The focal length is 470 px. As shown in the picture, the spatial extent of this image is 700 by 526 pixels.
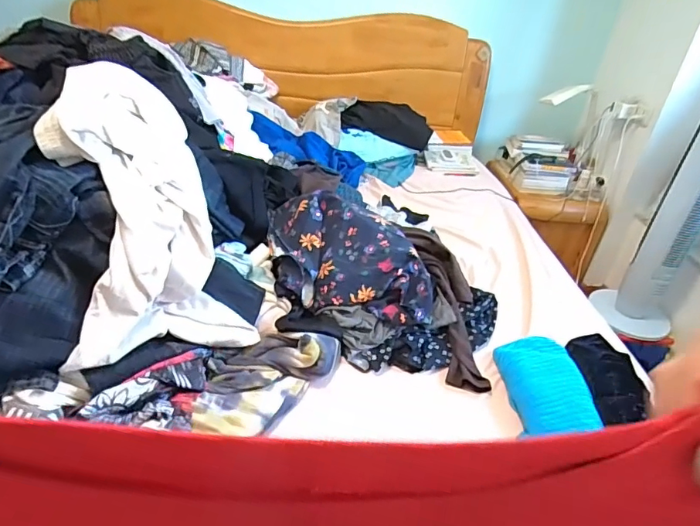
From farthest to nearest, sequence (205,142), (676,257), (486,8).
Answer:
(486,8), (676,257), (205,142)

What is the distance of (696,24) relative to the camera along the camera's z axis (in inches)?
62.49

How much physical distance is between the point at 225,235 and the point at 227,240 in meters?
0.014

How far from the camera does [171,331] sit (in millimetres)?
857

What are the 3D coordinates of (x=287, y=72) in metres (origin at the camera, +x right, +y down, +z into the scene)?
(-0.258, -0.790, 1.942)

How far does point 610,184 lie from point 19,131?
1.964m

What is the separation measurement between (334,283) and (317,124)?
97.9cm

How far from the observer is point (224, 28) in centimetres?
182.0

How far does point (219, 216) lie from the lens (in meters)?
1.050

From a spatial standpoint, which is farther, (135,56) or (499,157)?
(499,157)

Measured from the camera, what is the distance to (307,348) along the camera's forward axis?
2.988 feet

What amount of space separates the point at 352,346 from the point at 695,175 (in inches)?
47.43

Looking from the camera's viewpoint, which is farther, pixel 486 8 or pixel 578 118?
pixel 486 8

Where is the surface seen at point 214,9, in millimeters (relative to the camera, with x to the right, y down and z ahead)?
(-514, -960, 1776)

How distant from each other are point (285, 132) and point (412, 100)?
2.287 ft

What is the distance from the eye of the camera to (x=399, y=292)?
3.392 feet

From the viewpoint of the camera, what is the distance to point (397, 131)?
1875 mm

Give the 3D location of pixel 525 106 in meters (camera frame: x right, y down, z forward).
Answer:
(0.842, -0.753, 2.253)

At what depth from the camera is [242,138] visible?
152.0 cm

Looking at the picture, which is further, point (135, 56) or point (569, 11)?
point (569, 11)

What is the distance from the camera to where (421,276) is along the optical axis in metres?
1.044

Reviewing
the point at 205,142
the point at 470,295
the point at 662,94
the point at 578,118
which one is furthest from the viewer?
the point at 578,118

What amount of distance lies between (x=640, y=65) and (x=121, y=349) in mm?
2009
